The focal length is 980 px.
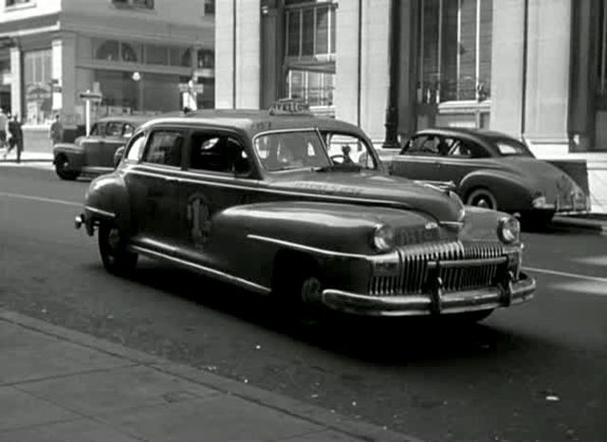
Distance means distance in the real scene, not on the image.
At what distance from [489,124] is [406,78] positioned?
10.4ft

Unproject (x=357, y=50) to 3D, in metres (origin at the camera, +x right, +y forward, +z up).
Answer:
(1.57, 28.50, 4.97)

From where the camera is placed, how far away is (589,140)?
2381cm

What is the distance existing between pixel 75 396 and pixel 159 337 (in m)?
2.31

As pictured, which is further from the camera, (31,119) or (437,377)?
(31,119)

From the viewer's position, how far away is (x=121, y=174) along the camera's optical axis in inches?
422

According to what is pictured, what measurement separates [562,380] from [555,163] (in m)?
11.7

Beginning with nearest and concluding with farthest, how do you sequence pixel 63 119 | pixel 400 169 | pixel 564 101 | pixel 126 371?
pixel 126 371
pixel 400 169
pixel 564 101
pixel 63 119

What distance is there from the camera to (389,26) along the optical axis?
2719 centimetres

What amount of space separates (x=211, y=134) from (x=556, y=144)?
16046mm

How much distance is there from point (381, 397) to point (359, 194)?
205 centimetres

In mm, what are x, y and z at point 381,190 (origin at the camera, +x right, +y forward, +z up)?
(637, 7945, 251)

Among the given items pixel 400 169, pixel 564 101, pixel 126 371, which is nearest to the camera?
pixel 126 371

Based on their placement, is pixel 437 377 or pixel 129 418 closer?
pixel 129 418

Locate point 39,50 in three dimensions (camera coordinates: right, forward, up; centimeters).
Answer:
(-1220, 4503, 786)

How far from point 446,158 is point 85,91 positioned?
2952cm

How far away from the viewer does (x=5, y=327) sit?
307 inches

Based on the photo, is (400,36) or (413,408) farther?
(400,36)

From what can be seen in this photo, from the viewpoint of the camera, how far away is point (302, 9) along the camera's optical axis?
102ft

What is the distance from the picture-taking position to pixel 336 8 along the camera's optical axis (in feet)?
97.3

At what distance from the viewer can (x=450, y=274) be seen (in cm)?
755

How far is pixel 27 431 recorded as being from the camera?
16.8 ft

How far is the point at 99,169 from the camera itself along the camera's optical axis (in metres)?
25.4
